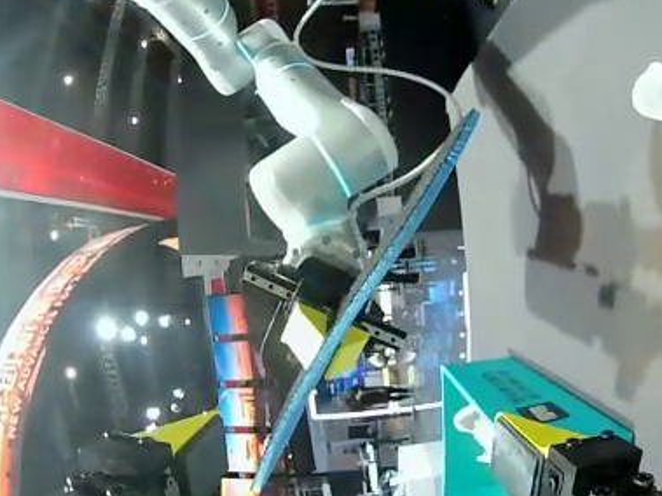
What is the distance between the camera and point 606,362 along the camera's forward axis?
0.324 meters

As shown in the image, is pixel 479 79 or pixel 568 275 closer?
pixel 568 275

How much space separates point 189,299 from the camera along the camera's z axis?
532.0 centimetres

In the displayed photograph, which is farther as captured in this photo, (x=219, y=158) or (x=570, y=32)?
(x=219, y=158)

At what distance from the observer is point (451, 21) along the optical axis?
2.305 meters

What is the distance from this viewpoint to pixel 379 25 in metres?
2.329

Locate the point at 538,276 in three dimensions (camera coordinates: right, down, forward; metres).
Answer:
(0.318, 0.039, 0.505)

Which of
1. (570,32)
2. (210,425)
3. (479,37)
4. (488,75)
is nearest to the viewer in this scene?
(210,425)

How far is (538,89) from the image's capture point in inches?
17.39

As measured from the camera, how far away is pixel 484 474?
60.3cm

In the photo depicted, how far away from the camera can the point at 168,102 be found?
4842 mm

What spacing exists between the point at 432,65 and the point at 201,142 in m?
1.682

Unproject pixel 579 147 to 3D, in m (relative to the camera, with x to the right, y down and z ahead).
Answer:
(0.298, -0.133, 0.369)

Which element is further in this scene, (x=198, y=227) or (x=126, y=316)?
(x=126, y=316)

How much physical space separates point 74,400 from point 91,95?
3.750 metres

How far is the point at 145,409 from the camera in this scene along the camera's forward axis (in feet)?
15.182

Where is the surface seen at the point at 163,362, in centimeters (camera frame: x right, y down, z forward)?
(-262.8, 167.1, 509.2)

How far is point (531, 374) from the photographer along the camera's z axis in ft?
1.639

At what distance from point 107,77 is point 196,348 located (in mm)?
4121

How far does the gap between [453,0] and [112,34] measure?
13.737 feet

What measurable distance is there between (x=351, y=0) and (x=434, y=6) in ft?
2.469

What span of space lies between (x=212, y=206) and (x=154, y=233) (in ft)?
11.007

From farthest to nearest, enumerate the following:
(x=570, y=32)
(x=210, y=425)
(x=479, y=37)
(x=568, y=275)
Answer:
(x=479, y=37) > (x=568, y=275) > (x=570, y=32) > (x=210, y=425)
